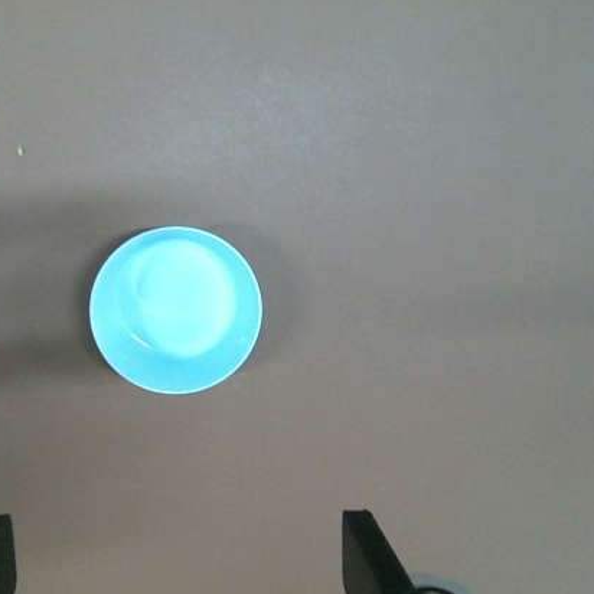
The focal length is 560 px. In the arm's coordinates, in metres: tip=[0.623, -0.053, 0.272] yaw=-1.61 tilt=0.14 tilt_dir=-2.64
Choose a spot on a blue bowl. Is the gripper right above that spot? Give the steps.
Blue bowl: pixel (175, 296)
Where the gripper would land: (171, 313)
Error right in the image ≈ 0.003 m
Error up in the image ≈ 0.013 m
Image right, in the arm's axes = (cos(yaw), sin(yaw)) = (cos(-1.61), sin(-1.61)) = (-0.039, -0.999)
Image up, in the arm's axes = (-sin(yaw), cos(yaw)) = (0.999, -0.039)
Move = error right × image right + error up × image up = 0.003 × (-0.039, -0.999) + 0.013 × (0.999, -0.039) = (0.013, -0.004) m
New position = tip + move = (0.623, -0.053) + (0.013, -0.004) = (0.636, -0.057) m
Length of the move = √(0.013² + (-0.004)²) = 0.014 m
Lined up (within 0.02 m)? 0.014 < 0.02, so yes
